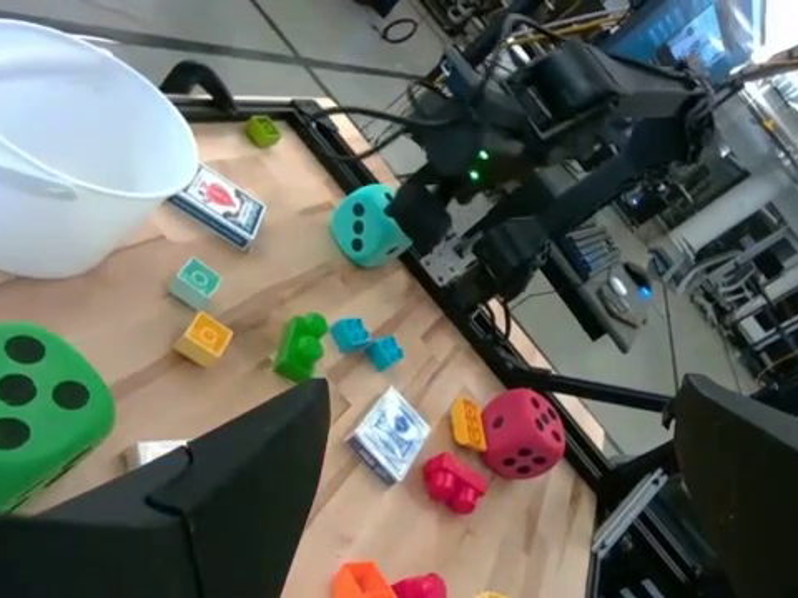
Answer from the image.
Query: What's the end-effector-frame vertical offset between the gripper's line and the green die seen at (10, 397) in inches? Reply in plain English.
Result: 2.9 inches down in the wrist view.
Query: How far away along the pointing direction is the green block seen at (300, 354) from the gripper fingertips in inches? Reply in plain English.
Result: Roughly 13.6 inches.
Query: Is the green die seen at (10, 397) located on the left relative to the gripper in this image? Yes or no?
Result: yes
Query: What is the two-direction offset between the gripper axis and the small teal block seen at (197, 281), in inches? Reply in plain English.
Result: You'd move 8.9 inches to the left and 3.2 inches down.
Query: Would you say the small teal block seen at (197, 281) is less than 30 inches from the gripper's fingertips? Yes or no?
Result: yes
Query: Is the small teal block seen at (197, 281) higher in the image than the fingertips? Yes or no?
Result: Yes.
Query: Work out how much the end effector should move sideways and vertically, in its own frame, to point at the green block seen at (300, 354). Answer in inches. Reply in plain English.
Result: The sideways and vertical offset from the gripper's axis to the green block seen at (300, 354) is 5.8 inches to the left and 6.1 inches down.
